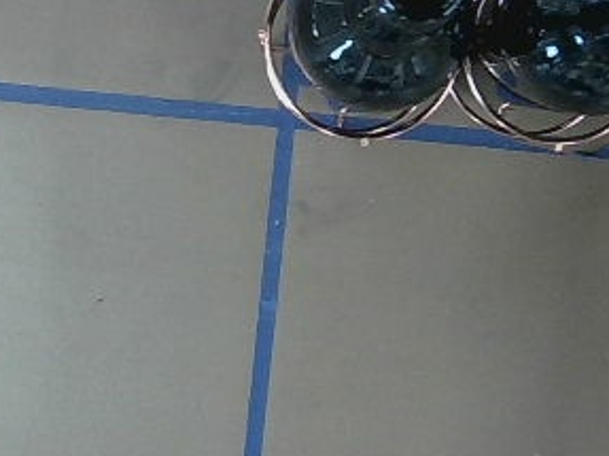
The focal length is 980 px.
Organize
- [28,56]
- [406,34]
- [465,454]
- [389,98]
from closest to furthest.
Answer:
[406,34], [389,98], [28,56], [465,454]

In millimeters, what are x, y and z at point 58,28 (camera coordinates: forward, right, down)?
(526, -133, -108)

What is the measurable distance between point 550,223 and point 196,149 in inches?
7.94

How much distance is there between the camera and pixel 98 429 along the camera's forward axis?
560 mm

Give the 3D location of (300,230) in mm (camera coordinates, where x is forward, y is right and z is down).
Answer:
(545, -2, 1)

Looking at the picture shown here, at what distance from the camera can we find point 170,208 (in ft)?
1.779

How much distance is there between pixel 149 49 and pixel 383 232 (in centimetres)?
16.3

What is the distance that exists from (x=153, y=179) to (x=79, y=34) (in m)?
0.088

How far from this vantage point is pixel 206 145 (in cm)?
53.8

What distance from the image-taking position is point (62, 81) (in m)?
0.531

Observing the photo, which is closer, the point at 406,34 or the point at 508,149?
the point at 406,34

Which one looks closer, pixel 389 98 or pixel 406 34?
pixel 406 34

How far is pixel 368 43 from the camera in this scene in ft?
1.124

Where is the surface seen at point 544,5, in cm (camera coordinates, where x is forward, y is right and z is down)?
(36.7, 9.1, -8.5)

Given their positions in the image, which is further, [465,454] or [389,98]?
[465,454]

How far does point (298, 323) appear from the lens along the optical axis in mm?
553

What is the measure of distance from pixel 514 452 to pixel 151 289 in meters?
0.226

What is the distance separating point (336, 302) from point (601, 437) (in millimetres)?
172

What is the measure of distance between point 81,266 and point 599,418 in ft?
0.999

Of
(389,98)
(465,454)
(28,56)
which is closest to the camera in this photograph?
(389,98)

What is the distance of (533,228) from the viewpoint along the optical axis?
54.8cm

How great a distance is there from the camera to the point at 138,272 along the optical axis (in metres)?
0.547

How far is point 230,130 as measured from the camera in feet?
1.761
